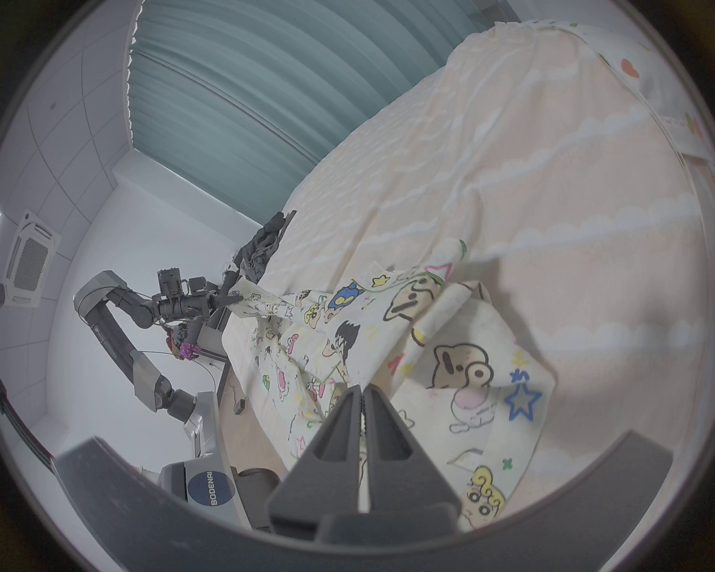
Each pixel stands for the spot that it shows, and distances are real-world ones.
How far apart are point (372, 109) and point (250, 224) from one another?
2.24 meters

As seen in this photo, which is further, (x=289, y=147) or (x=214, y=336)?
(x=214, y=336)

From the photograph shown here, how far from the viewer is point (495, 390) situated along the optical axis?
0.10 meters

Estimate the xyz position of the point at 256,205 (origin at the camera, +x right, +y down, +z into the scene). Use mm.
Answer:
(-1323, -1045, 2232)

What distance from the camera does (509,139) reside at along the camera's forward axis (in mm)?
121

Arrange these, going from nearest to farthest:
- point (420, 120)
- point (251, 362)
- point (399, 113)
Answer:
point (420, 120)
point (251, 362)
point (399, 113)

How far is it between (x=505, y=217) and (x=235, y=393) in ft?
8.68

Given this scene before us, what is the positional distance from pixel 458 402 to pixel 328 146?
5.987 feet

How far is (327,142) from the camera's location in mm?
1368

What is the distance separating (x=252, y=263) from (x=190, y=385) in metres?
2.42

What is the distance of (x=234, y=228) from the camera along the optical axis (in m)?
2.38

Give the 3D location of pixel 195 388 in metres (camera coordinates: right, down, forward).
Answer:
(-2.175, 1.376, 1.912)

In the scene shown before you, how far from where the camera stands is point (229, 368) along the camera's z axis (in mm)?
2277

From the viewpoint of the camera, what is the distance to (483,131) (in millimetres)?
145

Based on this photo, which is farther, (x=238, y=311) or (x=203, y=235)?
(x=203, y=235)

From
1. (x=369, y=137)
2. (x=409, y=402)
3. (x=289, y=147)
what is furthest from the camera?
(x=289, y=147)

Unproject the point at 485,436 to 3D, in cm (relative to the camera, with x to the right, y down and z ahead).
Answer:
(8.7, 10.1, 9.3)

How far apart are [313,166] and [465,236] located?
1867mm

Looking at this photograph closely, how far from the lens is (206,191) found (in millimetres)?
2039

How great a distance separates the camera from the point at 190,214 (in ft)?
6.42

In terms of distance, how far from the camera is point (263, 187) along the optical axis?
1.94 metres

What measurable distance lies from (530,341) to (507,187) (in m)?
0.13

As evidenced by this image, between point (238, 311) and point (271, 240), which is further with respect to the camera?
point (271, 240)
